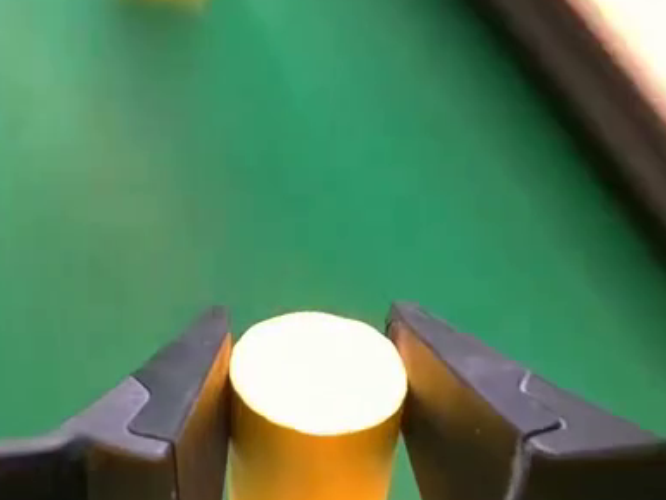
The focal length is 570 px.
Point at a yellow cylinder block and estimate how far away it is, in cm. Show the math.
Pixel: (318, 393)
Endpoints: (231, 423), (399, 428)
Apparent size = √((399 − 231)² + (428 − 423)²) = 168 px
Real size ≈ 2.6 cm
Depth = focal length × real size ÷ apparent size = 570 × 2.6 ÷ 168 = 8.8 cm
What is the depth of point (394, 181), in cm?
17.4
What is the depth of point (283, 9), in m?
0.181
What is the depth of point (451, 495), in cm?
7.7
